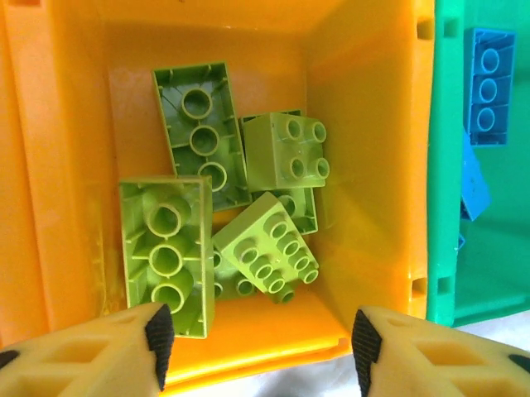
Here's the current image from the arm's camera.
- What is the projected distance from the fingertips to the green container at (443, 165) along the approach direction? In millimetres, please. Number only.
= 37
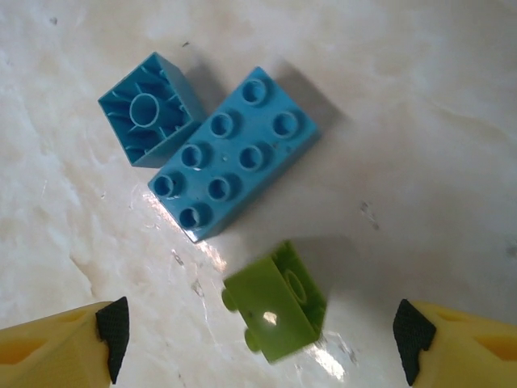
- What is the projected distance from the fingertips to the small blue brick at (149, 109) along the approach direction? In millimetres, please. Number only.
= 61
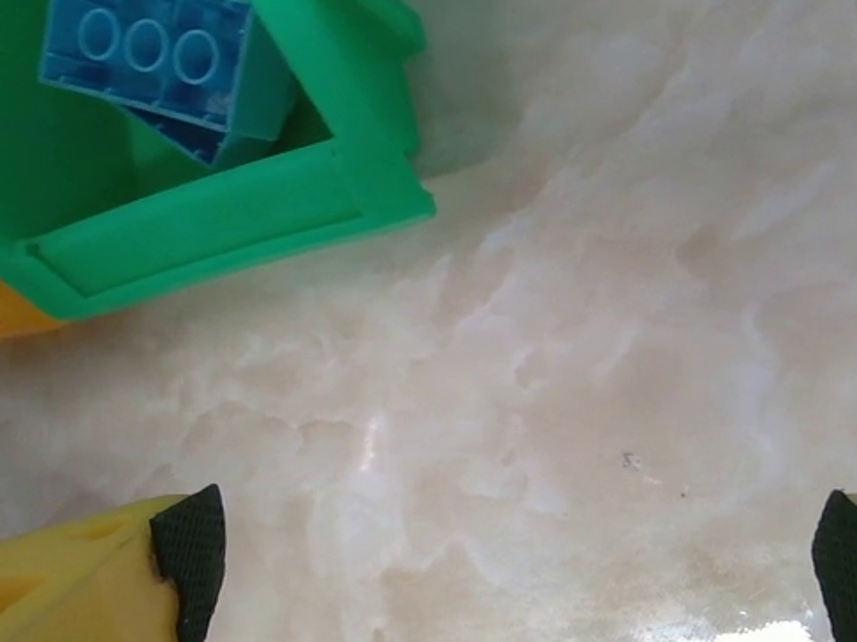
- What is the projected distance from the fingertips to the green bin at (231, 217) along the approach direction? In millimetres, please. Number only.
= 94
